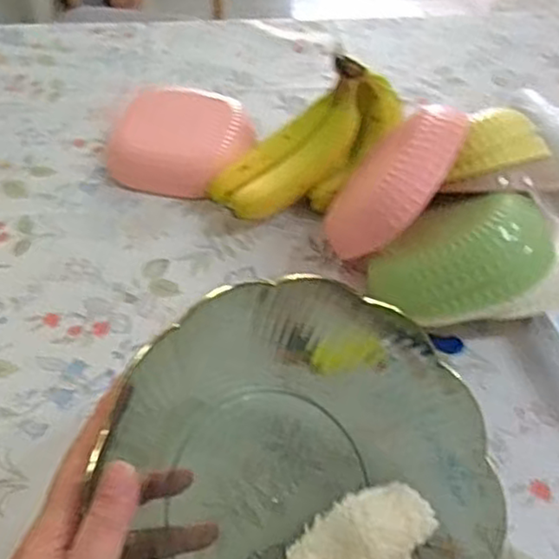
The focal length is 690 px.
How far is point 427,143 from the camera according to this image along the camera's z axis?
52.2 cm

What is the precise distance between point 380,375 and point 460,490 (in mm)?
101

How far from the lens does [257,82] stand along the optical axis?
80.7 centimetres

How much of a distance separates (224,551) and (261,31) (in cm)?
66.9

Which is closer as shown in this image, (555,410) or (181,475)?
(181,475)

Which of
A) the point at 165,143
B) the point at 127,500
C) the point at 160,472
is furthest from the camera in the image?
the point at 165,143

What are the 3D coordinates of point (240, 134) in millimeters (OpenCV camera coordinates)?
(-40, -148, 698)

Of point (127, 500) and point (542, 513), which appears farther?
point (542, 513)

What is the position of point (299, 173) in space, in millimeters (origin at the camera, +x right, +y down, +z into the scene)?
(18, -96, 625)

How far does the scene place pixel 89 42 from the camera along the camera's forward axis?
0.86 m

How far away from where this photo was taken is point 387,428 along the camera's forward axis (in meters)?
0.49

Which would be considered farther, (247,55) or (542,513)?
(247,55)

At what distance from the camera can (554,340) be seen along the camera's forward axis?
521 mm

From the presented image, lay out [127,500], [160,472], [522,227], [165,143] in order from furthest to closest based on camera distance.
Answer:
1. [165,143]
2. [522,227]
3. [160,472]
4. [127,500]

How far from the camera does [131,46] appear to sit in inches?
33.75

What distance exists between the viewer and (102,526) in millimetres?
296

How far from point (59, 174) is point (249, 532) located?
0.41 m

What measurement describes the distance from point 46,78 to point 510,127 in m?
0.54

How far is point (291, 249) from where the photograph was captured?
24.41 inches

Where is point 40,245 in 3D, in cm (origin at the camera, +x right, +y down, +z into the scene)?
(-21.4, -3.0, 61.7)

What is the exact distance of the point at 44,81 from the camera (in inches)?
31.72

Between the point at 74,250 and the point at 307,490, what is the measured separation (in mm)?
298

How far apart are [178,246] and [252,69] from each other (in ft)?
1.02
